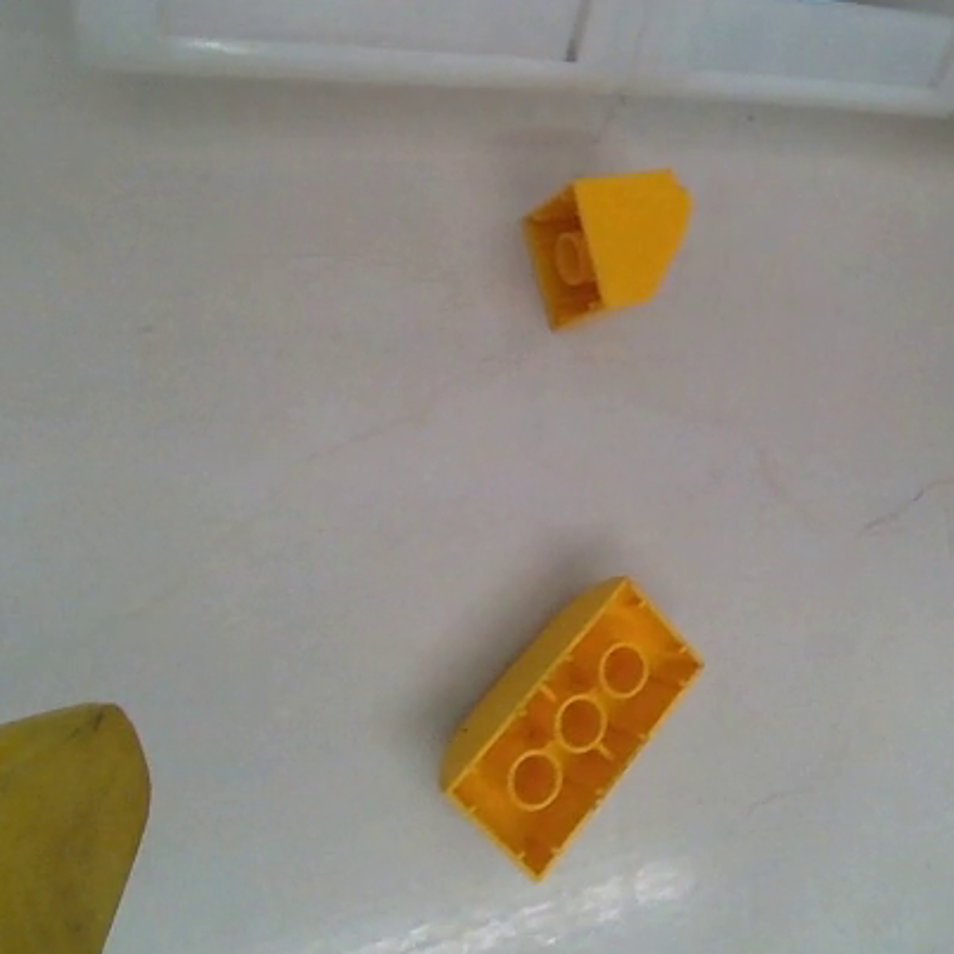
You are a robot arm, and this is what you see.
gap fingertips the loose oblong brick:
131 mm
